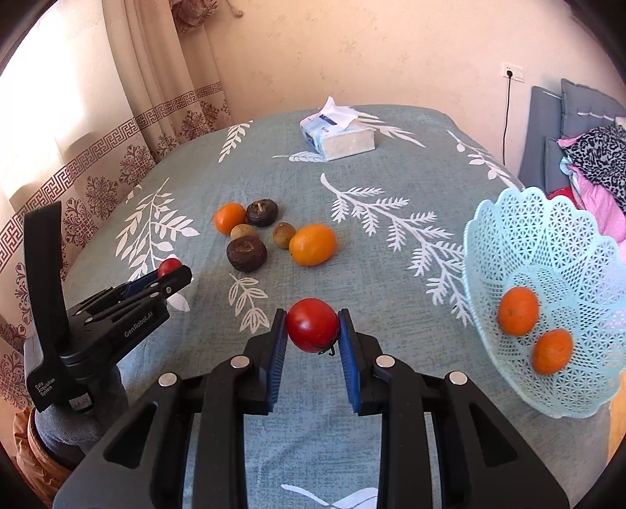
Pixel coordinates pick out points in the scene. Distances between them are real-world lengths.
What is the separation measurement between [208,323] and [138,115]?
0.673 m

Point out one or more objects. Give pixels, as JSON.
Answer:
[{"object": "pale blue lattice basket", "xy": [520, 219]}]

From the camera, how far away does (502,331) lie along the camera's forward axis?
0.141 meters

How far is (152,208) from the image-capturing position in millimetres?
378

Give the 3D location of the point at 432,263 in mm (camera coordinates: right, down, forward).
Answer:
(116, 6, 207)

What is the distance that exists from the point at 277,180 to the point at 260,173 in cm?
4.6

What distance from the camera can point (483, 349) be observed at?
14.2 cm

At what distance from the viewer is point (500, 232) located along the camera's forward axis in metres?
0.177

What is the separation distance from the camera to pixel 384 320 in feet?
0.594

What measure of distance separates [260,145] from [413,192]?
33.0 cm

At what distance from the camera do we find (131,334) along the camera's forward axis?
107 millimetres

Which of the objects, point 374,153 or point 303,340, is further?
point 374,153

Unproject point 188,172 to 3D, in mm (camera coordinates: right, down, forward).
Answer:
(-266, -184, 455)

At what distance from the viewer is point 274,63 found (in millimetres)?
832

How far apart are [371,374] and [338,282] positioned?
5.59 inches

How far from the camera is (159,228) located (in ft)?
1.094

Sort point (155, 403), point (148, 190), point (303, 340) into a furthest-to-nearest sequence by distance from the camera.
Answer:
point (148, 190) → point (303, 340) → point (155, 403)
